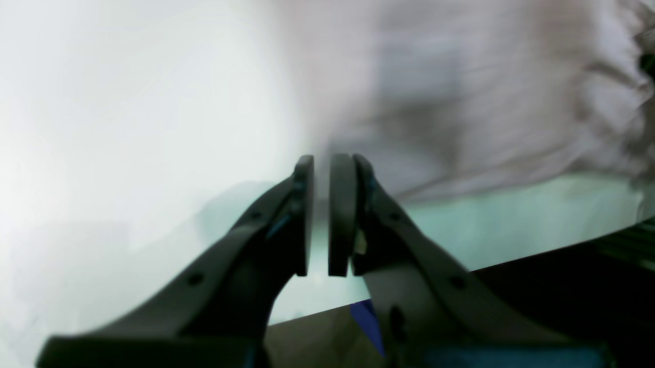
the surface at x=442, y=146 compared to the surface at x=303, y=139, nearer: the surface at x=303, y=139
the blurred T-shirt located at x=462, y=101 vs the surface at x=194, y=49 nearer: the surface at x=194, y=49
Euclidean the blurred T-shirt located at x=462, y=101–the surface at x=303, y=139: 126 mm
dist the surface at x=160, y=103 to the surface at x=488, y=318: 170 mm
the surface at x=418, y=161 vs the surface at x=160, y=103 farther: the surface at x=418, y=161
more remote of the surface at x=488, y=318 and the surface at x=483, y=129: the surface at x=483, y=129
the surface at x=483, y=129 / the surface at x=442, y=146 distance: 40 mm
